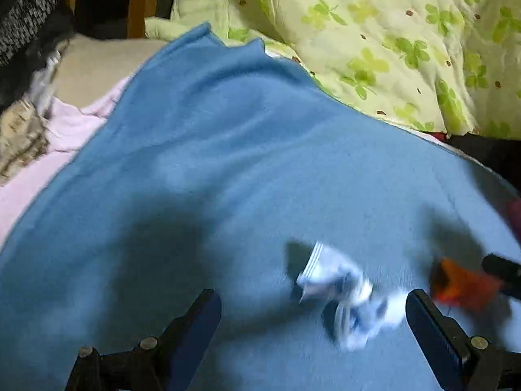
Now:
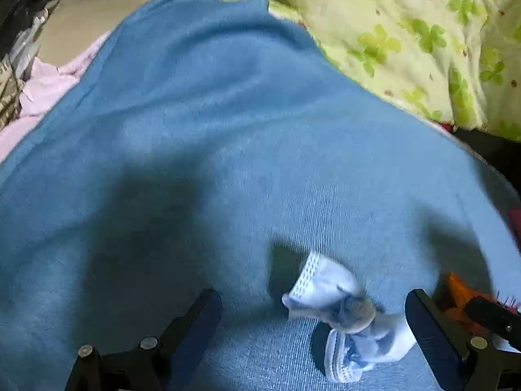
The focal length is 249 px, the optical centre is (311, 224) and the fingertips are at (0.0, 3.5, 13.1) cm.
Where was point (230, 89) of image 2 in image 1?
[242, 124]
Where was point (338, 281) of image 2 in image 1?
[339, 263]
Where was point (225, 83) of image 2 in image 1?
[238, 119]
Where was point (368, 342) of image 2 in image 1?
[368, 311]
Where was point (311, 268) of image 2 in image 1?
[317, 255]
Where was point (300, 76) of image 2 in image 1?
[301, 107]
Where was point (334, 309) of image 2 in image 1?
[338, 286]
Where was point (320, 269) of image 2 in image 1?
[324, 255]
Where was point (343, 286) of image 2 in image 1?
[343, 266]
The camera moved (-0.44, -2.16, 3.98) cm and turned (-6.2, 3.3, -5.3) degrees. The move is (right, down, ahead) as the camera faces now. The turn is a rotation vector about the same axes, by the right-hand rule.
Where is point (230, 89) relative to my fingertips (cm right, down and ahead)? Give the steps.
In image 1: (242, 124)
Lens distortion: too large to triangulate
Depth by eye ~ 21.5 cm
Right of the camera ~ -8.3 cm
Down from the camera ~ -13.5 cm
Offset = (right, down, depth) - fingertips = (-8.3, -13.5, 21.5) - (0.0, 3.5, 13.1) = (-8.3, -17.0, 8.4) cm
Between the fingers? no
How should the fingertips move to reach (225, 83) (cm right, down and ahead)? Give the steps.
In image 1: (238, 119)
Lens distortion: too large to triangulate
Depth by eye ~ 21.5 cm
Right of the camera ~ -8.9 cm
Down from the camera ~ -14.4 cm
Offset = (right, down, depth) - fingertips = (-8.9, -14.4, 21.5) - (0.0, 3.5, 13.1) = (-8.9, -17.9, 8.4) cm
Between the fingers? no
